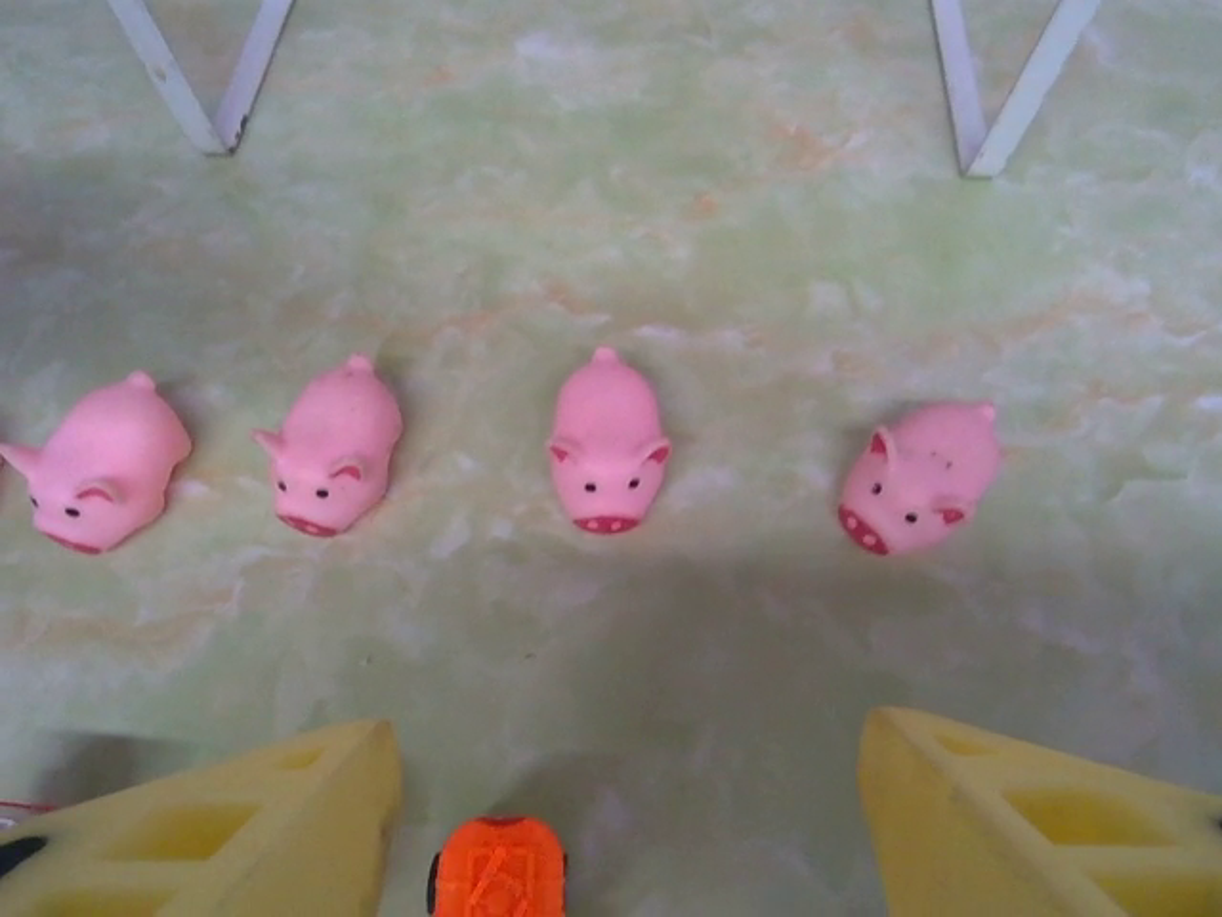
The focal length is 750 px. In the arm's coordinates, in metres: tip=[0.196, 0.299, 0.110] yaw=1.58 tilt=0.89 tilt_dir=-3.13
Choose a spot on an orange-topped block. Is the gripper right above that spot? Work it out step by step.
Orange-topped block: at (497, 870)
Where the gripper would land: (636, 789)
Gap right in the picture ≈ -0.027 m
Gap up in the picture ≈ -0.016 m
Picture right, in the arm's axes = (cos(yaw), sin(yaw)) = (cos(1.58), sin(1.58)) = (-0.009, 1.000)
Picture up, in the arm's axes = (-sin(yaw), cos(yaw)) = (-1.000, -0.009)
Move = gap right · picture right + gap up · picture up = -0.027 · (-0.009, 1.000) + (-0.016) · (-1.000, -0.009) = (0.016, -0.027) m
Target = tip + move = (0.196, 0.299) + (0.016, -0.027) = (0.212, 0.272) m
Length of the move = √(0.016² + (-0.027)²) = 0.031 m
Lined up (within 0.02 m)? 0.031 ≥ 0.02, so no
